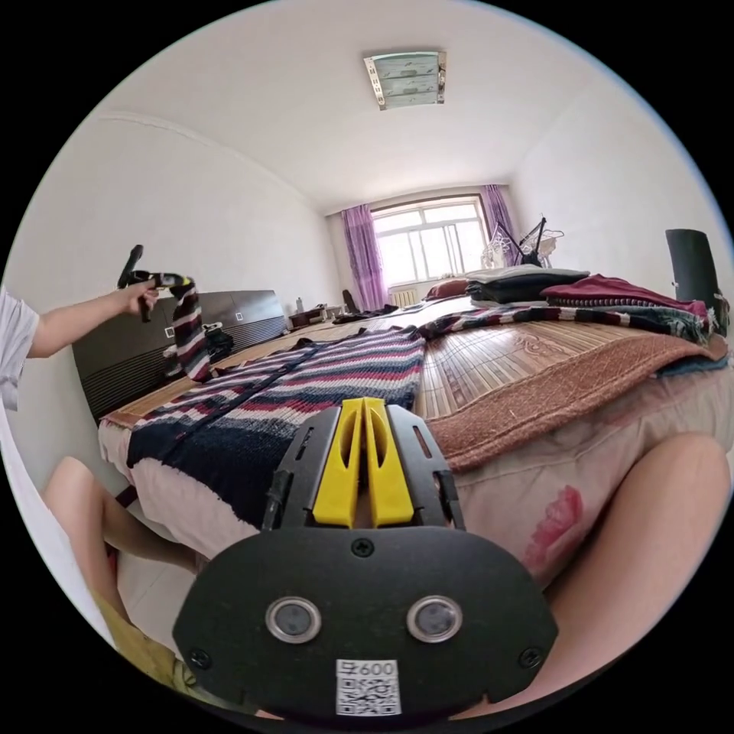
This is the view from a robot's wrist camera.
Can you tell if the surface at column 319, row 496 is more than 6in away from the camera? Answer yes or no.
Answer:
No.
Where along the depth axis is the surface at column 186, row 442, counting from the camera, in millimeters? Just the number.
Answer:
204
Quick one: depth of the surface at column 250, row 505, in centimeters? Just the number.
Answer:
13.0
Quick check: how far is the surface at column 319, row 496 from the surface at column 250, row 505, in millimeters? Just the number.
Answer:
113
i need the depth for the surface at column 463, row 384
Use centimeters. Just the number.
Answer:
19.8
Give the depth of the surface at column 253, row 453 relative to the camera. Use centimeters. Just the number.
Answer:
16.1
